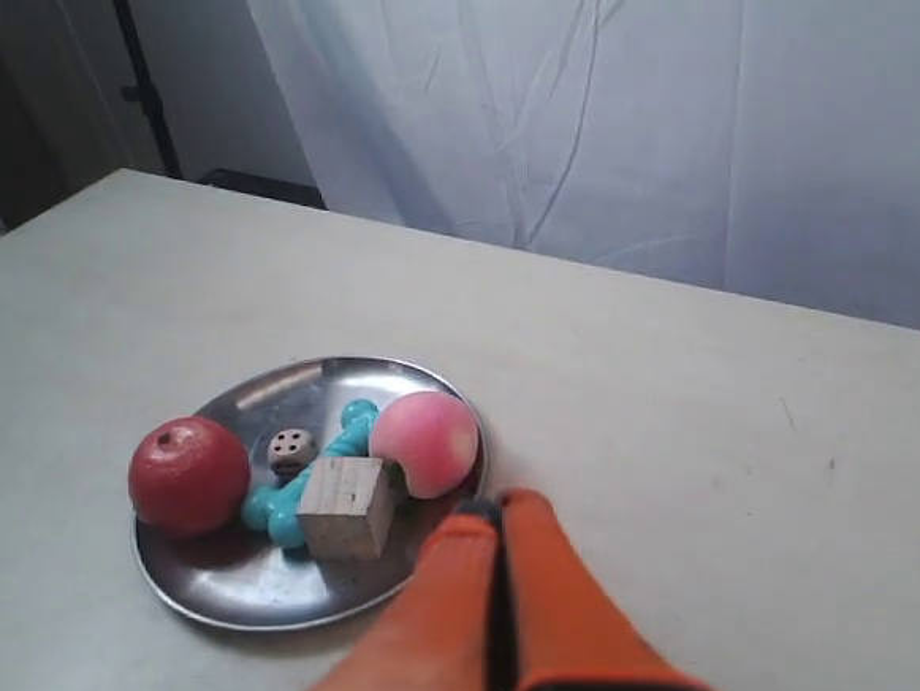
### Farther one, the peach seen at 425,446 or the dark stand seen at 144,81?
the dark stand

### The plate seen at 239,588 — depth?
52.7cm

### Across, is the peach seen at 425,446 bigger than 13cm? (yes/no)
no

